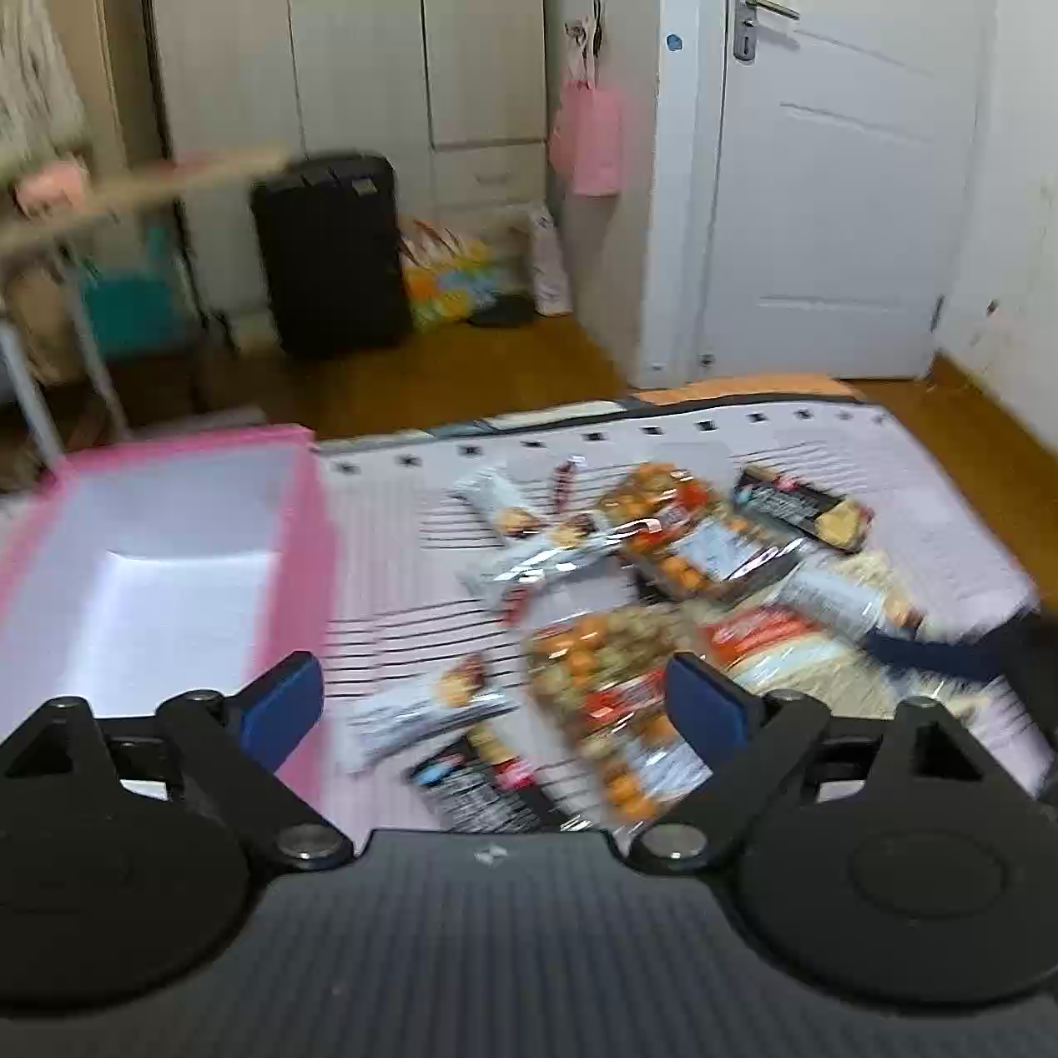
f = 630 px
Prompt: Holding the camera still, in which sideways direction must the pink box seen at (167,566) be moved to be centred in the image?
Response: Right.

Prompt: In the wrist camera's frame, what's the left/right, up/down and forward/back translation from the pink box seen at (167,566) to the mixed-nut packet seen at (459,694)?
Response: Right 234 millimetres / down 58 millimetres / back 109 millimetres.

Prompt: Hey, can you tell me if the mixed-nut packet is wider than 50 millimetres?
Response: No.

